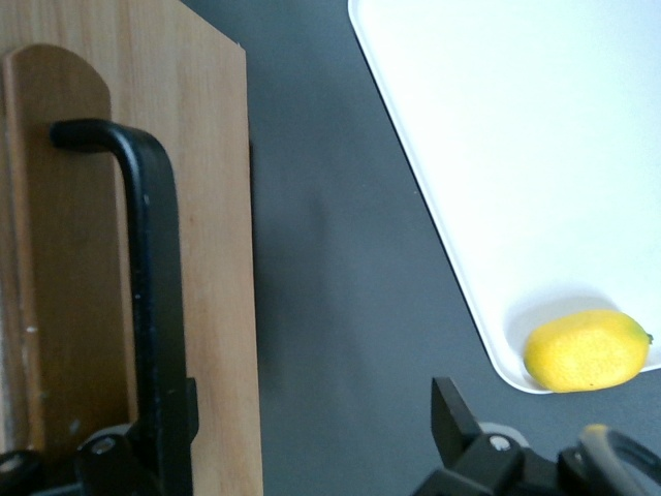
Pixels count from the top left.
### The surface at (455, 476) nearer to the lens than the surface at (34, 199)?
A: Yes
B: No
A

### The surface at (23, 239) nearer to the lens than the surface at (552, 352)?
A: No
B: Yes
B

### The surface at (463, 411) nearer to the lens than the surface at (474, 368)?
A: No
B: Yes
B

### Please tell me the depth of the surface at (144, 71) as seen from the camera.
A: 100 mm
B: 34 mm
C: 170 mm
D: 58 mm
C

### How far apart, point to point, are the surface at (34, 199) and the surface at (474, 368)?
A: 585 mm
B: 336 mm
B

